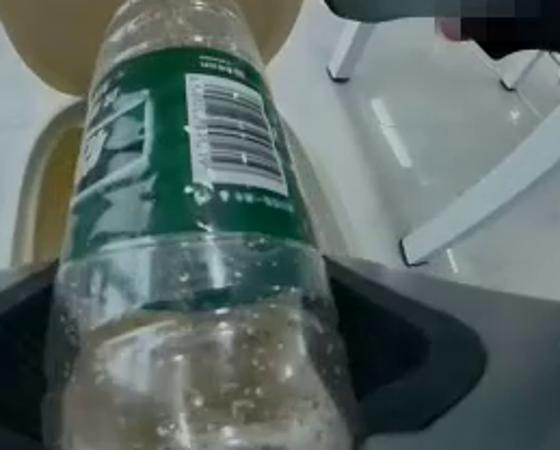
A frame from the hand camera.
Next: the spot at (308, 50) or the spot at (418, 42), which is closer to the camera?
The spot at (308, 50), by the look of it.

If I'm looking through this camera, how far away is the spot at (362, 193)?
About 29.9 inches from the camera.

How far is the spot at (290, 70) located from the spot at (308, 50)?
4.8 inches or so.

Is the spot at (364, 193) nearer to the point the photo was taken from than the spot at (401, 68)? Answer yes or no.
yes

the spot at (290, 70) further than 20 inches from cam
Answer yes or no.
yes

Quick check: how far is the spot at (401, 68) from the spot at (364, 193)?
Just about 20.7 inches.

